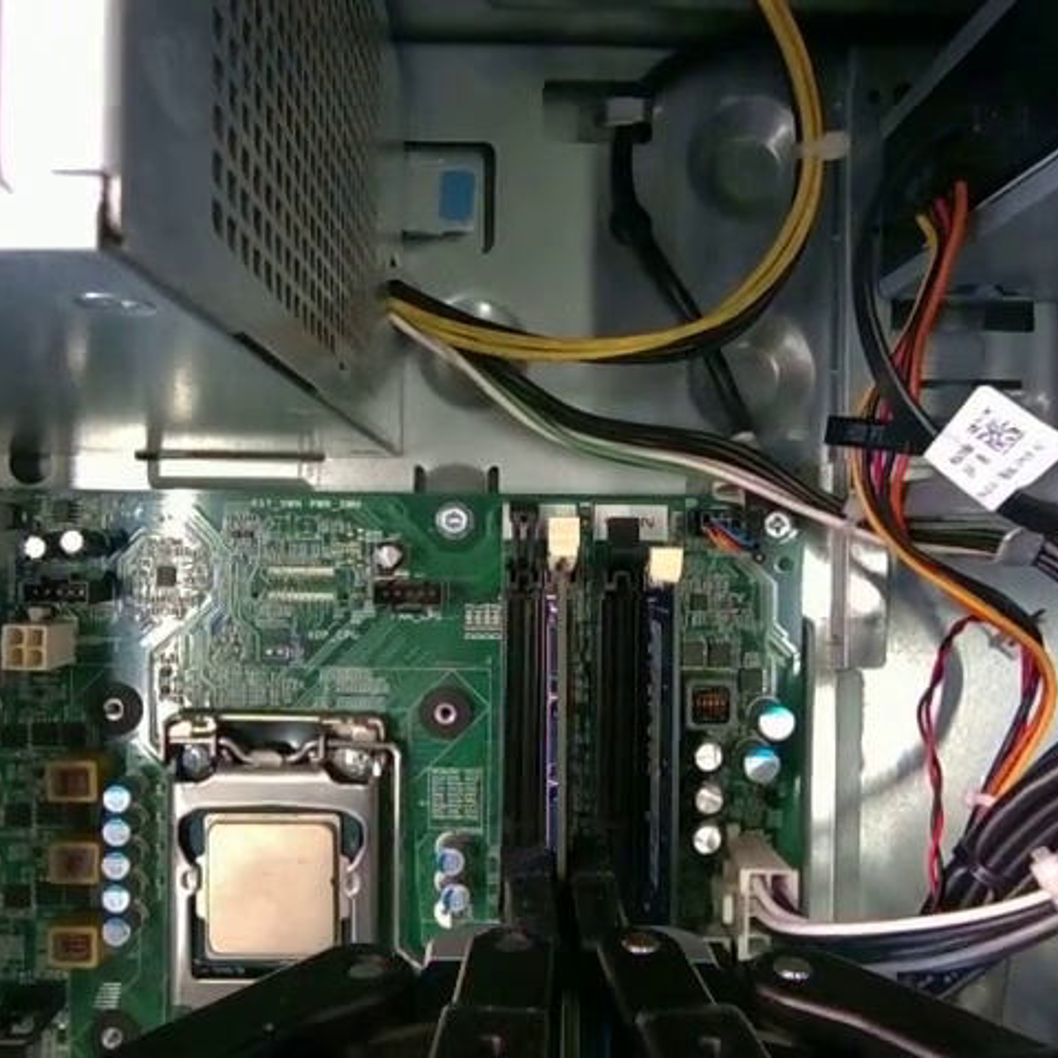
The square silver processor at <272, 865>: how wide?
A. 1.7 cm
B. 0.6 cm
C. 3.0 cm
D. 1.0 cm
C.
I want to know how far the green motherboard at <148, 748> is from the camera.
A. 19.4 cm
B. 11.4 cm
A.
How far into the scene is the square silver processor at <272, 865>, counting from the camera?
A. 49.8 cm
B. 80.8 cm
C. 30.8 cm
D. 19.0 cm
D.
